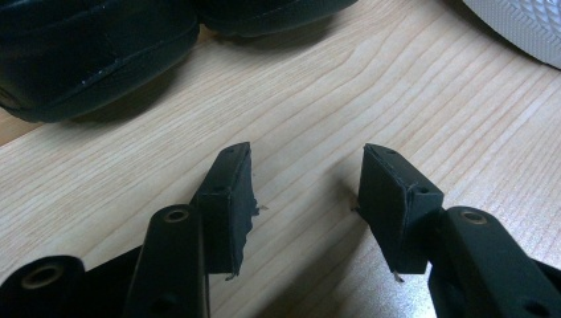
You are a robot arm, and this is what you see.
Operator: Distance of point 16,302 from the lens? Report lengths in m. Roughly is fine.
Robot: 0.05 m.
Operator: Distance of point 132,141 from the lens? Report lengths in m. Roughly is fine.
Robot: 0.12 m.
Operator: Distance of point 37,23 from the lens? Report lengths in m. Roughly is fine.
Robot: 0.08 m.
Operator: Distance of point 58,93 from the lens? Report lengths in m. Roughly is fine.
Robot: 0.09 m.
